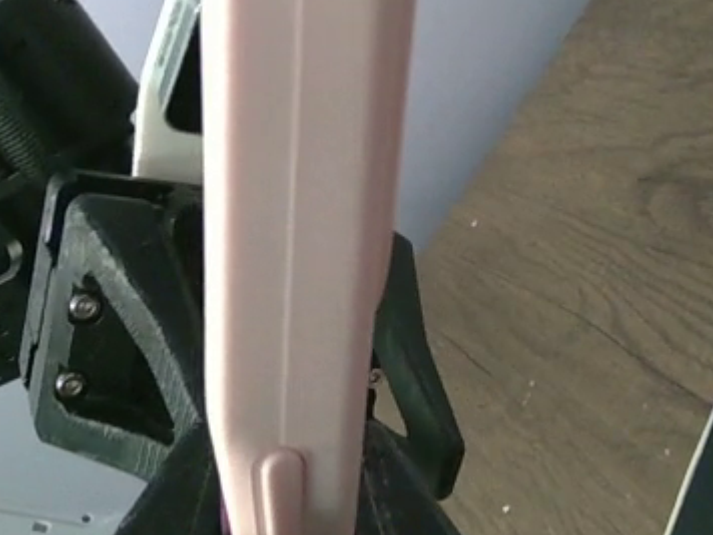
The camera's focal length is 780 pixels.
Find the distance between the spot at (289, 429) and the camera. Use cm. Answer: 6.3
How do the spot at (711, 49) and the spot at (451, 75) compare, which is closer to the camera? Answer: spot at (711, 49)
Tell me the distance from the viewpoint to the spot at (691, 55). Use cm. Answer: 54.6
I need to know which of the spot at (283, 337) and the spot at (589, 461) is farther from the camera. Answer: spot at (589, 461)
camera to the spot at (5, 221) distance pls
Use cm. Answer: 27.5
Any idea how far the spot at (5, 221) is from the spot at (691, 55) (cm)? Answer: 46.7
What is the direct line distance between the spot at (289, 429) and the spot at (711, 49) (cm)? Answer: 55.1
